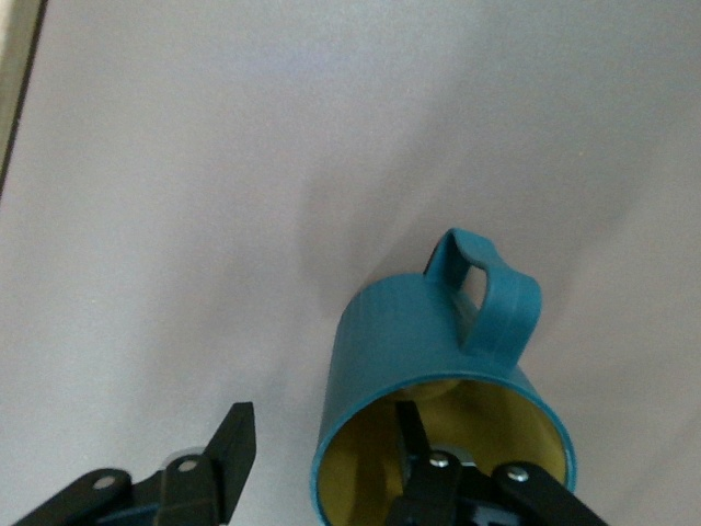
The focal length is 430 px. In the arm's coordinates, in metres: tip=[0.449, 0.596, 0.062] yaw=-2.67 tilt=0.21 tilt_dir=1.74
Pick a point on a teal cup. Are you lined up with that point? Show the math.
Teal cup: pixel (414, 340)
Spot straight below the gripper: (325, 419)
Offset right in the image ≈ 0.032 m
Offset up in the image ≈ 0.043 m
Image right, in the arm's axes = (cos(yaw), sin(yaw)) = (cos(-2.67), sin(-2.67)) = (-0.891, -0.454)
Image up, in the arm's axes = (-sin(yaw), cos(yaw)) = (0.454, -0.891)
Move = offset right * image right + offset up * image up = 0.032 * (-0.891, -0.454) + 0.043 * (0.454, -0.891) = (-0.009, -0.053) m
New position = tip + move = (0.449, 0.596) + (-0.009, -0.053) = (0.440, 0.543) m
Length of the move = sqrt((-0.009)^2 + (-0.053)^2) = 0.054 m
Lined up (within 0.02 m)? 0.054 >= 0.02, so no
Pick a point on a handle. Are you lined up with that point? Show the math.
Handle: pixel (507, 317)
Spot straight below the gripper: (325, 419)
Offset right in the image ≈ 0.057 m
Offset up in the image ≈ 0.056 m
Image right, in the arm's axes = (cos(yaw), sin(yaw)) = (cos(-2.67), sin(-2.67)) = (-0.891, -0.454)
Image up, in the arm's axes = (-sin(yaw), cos(yaw)) = (0.454, -0.891)
Move = offset right * image right + offset up * image up = 0.057 * (-0.891, -0.454) + 0.056 * (0.454, -0.891) = (-0.025, -0.076) m
New position = tip + move = (0.449, 0.596) + (-0.025, -0.076) = (0.424, 0.520) m
Length of the move = sqrt((-0.025)^2 + (-0.076)^2) = 0.080 m
Lined up (within 0.02 m)? 0.080 >= 0.02, so no
